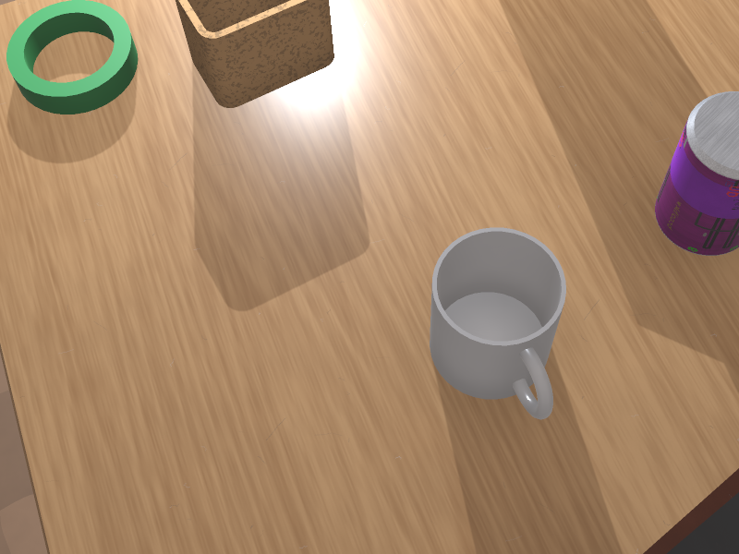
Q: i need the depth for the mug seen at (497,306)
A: 75.1 centimetres.
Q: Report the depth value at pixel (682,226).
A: 74.8 centimetres.
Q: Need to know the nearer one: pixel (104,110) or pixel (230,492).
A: Pixel (230,492).
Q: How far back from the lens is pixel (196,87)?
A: 86.3 centimetres.
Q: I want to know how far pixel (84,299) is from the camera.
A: 77.1 centimetres.
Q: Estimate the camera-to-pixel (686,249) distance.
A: 76.6 centimetres.
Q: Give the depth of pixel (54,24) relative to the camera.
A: 88.0 centimetres.
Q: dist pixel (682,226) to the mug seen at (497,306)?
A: 14.7 centimetres.
